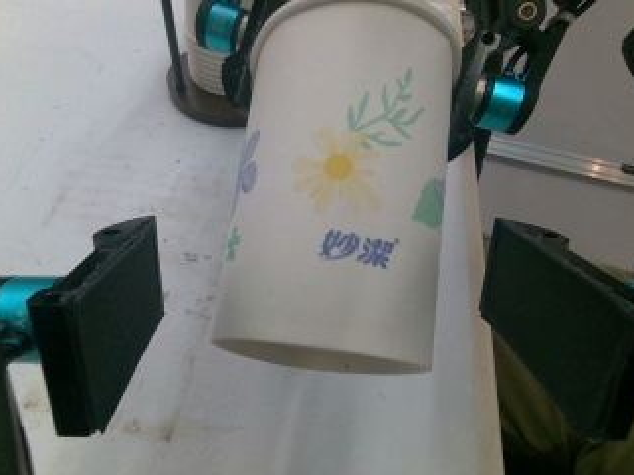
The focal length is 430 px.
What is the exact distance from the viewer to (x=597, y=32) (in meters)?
1.233

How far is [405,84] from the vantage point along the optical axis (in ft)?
0.336

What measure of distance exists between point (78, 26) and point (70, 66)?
0.069 meters

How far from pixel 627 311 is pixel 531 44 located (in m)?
0.100

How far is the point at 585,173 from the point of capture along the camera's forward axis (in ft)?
4.141

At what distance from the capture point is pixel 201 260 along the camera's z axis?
25.2cm

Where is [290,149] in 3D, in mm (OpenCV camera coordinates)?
(-6, -20, 99)

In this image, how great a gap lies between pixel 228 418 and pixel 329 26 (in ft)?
0.573

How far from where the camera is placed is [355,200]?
0.313 feet

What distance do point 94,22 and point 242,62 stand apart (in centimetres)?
36.5

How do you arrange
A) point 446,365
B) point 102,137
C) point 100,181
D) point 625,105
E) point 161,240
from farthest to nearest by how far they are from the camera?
point 625,105
point 102,137
point 100,181
point 161,240
point 446,365

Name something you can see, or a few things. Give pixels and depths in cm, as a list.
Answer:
- cup (343,189): 9.6 cm

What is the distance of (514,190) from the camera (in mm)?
1222

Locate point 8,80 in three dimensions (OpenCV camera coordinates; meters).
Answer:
(-0.259, -0.132, 0.339)

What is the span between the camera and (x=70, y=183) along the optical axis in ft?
0.914

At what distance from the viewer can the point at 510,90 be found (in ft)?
0.426

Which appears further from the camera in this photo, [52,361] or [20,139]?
[20,139]

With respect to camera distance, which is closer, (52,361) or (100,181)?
(52,361)
